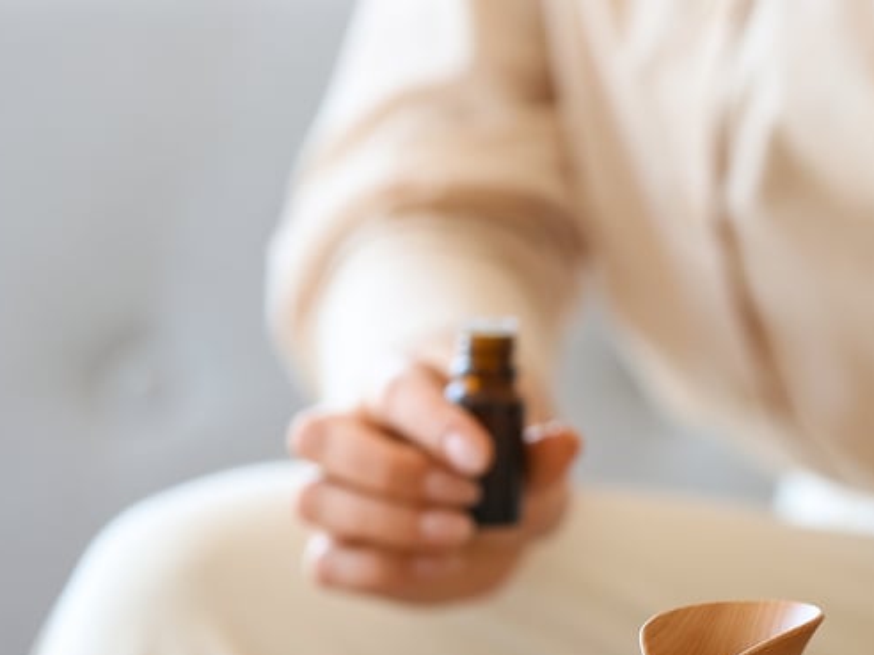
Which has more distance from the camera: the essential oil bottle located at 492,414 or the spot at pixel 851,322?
spot at pixel 851,322
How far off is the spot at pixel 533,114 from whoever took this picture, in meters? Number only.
1.505
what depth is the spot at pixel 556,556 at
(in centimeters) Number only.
123.7
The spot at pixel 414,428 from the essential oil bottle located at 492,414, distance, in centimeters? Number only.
3.5
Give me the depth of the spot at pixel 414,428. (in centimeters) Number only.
112.5
